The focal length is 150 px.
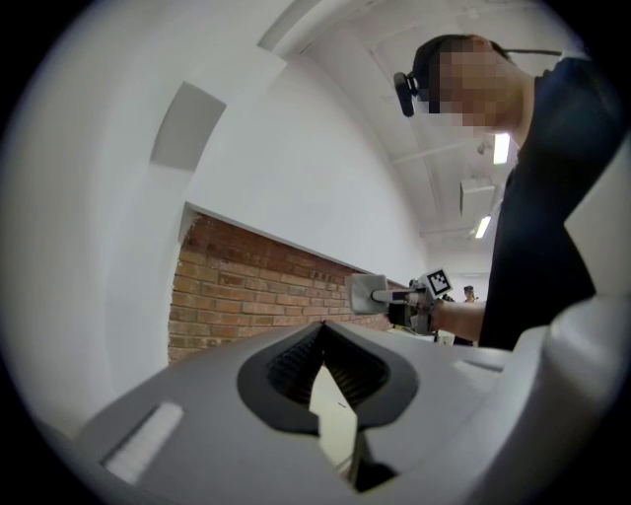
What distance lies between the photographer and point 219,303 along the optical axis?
0.554 metres

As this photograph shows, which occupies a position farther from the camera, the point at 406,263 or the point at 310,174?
the point at 406,263

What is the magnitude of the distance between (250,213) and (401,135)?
210.5 cm

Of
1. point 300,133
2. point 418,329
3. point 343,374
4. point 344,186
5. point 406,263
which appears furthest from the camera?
point 406,263

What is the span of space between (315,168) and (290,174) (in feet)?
0.621

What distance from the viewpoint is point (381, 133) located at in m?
1.518

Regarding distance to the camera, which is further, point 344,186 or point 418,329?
point 344,186

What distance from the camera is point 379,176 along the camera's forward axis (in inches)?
56.68

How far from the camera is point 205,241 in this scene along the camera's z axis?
53.2 centimetres

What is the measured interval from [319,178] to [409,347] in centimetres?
86.9

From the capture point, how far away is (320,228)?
2.570 ft

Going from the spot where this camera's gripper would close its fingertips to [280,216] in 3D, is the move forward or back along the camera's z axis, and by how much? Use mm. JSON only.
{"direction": "forward", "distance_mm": 504}

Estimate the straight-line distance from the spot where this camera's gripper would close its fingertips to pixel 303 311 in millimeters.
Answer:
816

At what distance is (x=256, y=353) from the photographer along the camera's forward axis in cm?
6.3

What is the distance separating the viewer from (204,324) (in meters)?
0.500

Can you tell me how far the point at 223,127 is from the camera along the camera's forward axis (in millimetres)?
416

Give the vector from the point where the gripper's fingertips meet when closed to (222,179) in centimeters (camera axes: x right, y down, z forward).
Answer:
(-34.0, -31.2, 33.5)

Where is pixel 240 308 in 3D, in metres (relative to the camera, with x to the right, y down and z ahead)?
(-0.347, 0.258, 0.613)

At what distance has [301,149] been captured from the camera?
700 millimetres

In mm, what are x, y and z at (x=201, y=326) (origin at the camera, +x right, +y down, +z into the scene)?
(-475, 312, 489)

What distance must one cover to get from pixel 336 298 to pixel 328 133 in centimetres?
119.2

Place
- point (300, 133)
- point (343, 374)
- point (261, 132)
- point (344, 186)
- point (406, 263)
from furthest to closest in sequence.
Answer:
point (406, 263)
point (344, 186)
point (300, 133)
point (261, 132)
point (343, 374)

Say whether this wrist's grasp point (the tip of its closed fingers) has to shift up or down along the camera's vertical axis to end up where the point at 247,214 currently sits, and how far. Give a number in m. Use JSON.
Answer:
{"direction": "up", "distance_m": 0.193}

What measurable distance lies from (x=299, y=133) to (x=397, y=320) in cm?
95.2

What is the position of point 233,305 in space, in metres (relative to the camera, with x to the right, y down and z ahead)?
(-0.370, 0.239, 0.594)

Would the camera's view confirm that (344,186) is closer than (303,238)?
No

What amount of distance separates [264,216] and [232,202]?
0.135m
